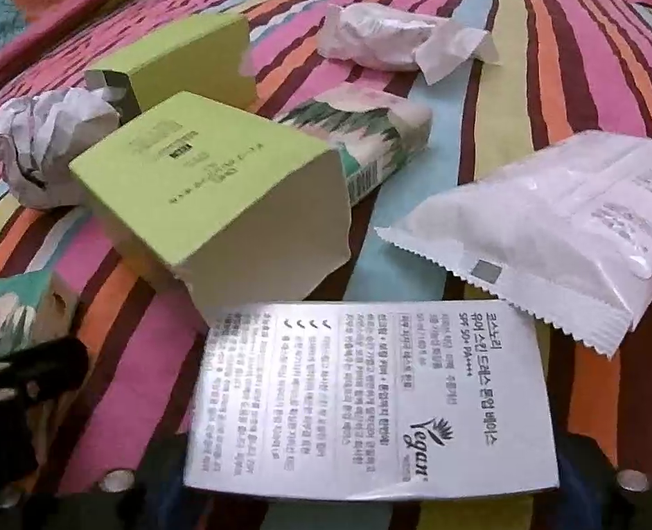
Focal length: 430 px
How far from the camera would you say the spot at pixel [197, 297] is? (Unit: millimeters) Approximately 98 mm.
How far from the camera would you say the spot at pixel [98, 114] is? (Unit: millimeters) Approximately 163 mm.
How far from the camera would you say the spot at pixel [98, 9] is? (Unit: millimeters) Approximately 538 mm.
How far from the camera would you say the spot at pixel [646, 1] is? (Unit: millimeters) Approximately 473 mm.
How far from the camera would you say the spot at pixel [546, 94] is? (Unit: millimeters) Approximately 228 mm.
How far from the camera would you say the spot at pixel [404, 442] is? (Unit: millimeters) Approximately 79 mm.
